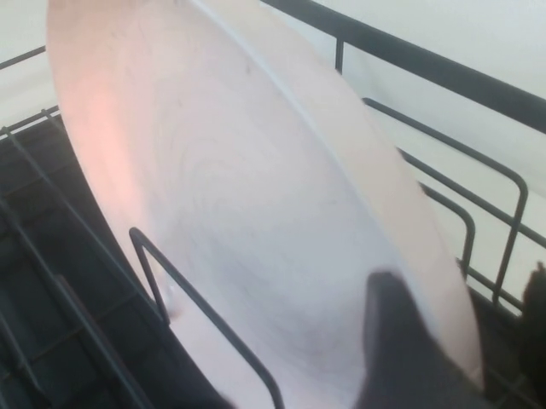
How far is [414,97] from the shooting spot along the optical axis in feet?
1.186

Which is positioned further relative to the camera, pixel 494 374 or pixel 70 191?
pixel 70 191

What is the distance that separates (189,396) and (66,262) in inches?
4.36

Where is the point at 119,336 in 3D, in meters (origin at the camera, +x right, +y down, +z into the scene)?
(-0.072, 0.062, 0.255)

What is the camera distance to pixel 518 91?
0.185 m

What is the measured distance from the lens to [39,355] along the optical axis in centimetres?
25.0

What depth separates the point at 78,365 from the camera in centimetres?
24.6

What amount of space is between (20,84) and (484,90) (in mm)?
315

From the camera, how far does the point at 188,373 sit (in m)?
0.238

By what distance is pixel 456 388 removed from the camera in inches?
2.79

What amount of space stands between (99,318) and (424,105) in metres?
0.249

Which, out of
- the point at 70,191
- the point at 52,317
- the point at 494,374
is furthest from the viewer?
the point at 70,191

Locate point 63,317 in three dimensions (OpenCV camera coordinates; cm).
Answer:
(-10.4, 5.5, 26.6)

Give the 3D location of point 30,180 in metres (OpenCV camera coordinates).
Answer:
(-0.152, -0.020, 0.336)

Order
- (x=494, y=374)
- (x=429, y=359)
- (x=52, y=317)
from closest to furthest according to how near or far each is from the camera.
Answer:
(x=429, y=359) < (x=494, y=374) < (x=52, y=317)

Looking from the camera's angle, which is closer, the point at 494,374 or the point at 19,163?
the point at 494,374

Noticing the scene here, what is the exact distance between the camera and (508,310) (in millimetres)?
245

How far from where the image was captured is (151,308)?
260 mm

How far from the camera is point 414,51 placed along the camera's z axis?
8.29 inches

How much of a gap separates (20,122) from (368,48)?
0.262m

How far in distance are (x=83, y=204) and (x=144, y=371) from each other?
0.120 metres
